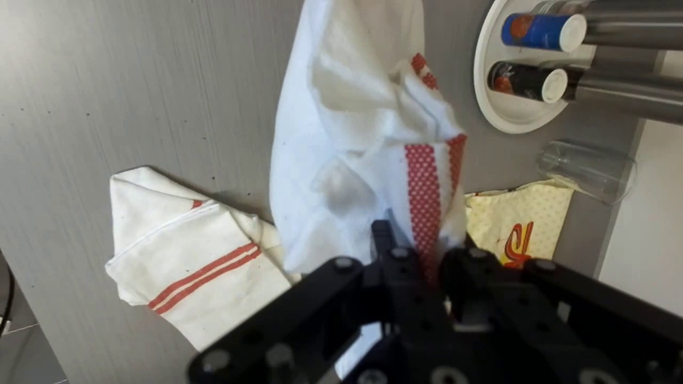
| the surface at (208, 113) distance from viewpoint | 16 in |
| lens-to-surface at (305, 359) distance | 4 in |
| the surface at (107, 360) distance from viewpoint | 18 in |
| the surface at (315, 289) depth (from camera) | 4 in |
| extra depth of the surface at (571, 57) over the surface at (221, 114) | 6 in |
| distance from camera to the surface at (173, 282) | 18 in |
